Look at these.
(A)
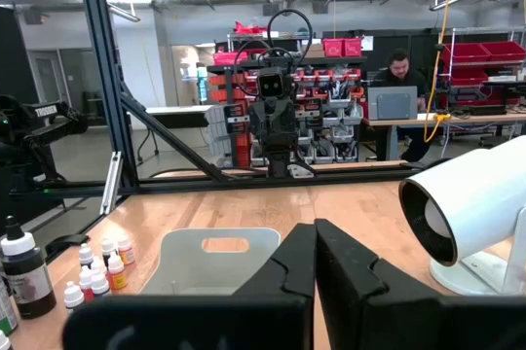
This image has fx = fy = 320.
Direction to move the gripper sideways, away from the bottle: right.
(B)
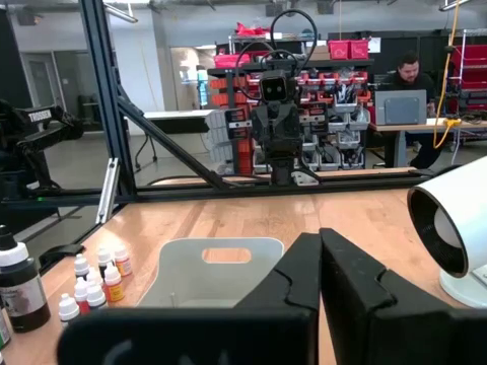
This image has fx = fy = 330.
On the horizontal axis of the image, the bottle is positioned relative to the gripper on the left.
